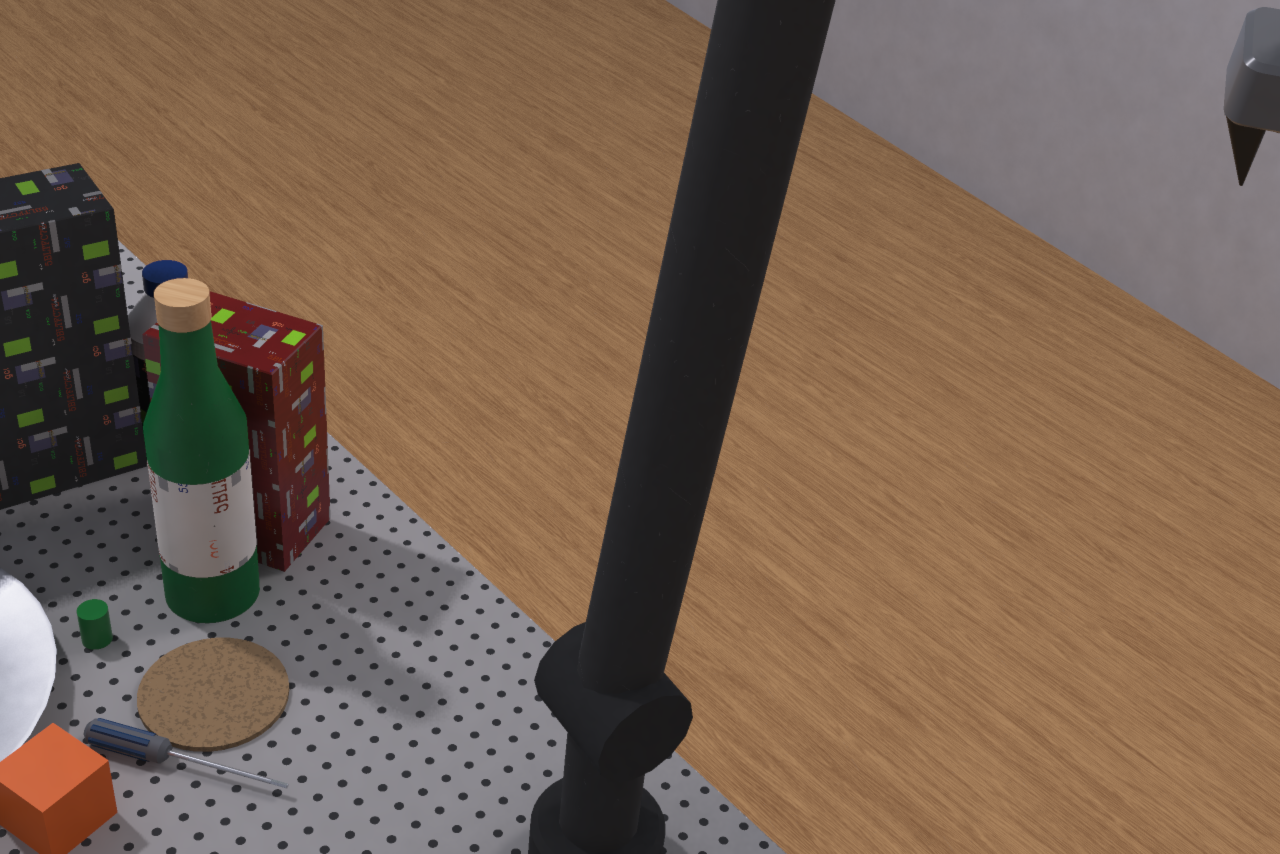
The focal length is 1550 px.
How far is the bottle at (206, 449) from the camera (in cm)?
89.0
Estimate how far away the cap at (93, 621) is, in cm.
96.1
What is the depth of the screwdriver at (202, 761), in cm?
91.5
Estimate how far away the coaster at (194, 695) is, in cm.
91.4
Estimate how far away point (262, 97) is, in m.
3.483
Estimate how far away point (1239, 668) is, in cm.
230.7
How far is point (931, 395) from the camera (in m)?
2.796
